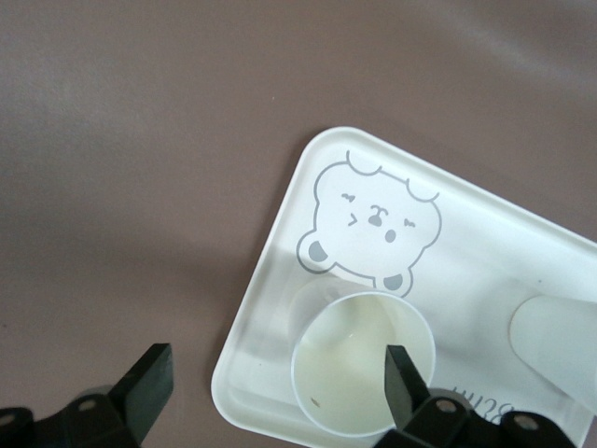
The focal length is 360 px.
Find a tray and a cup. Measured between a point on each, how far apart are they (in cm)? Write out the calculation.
Tray: pixel (371, 215), depth ≈ 25.9 cm
Cup: pixel (345, 322), depth ≈ 25.6 cm
Offset across the image ≈ 7.8 cm
Depth offset = 25.9 - 25.6 = 0.3 cm
Total distance = sqrt(offset across the image^2 + depth offset^2) = sqrt(7.8^2 + 0.3^2) = 7.8 cm
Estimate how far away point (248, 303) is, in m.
0.245
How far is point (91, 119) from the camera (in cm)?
22.8
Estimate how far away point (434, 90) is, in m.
0.266
